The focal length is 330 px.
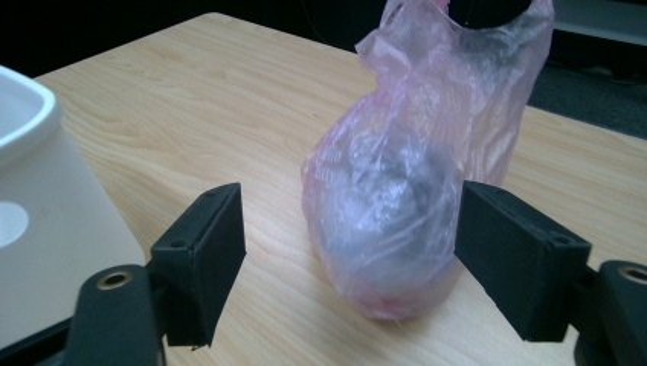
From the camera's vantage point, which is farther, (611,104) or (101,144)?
(611,104)

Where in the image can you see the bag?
(415, 176)

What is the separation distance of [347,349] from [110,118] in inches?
16.37

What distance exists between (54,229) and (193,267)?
18.4cm

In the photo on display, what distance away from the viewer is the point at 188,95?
0.471 metres

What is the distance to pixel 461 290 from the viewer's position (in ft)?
0.860

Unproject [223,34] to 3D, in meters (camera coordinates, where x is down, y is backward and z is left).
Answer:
(-0.281, -0.619, 0.185)

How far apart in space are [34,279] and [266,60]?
0.440m

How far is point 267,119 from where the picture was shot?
426mm

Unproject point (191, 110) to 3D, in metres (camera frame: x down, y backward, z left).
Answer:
(-0.099, -0.445, 0.176)

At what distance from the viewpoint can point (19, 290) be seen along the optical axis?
0.192 meters

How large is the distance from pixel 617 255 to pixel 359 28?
5.060 ft

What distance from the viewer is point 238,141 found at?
1.299 ft

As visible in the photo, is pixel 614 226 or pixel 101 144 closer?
pixel 614 226

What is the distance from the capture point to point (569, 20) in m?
1.500

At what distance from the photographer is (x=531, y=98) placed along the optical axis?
159.4cm

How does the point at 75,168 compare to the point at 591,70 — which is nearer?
the point at 75,168

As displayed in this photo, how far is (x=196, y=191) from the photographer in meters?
0.341
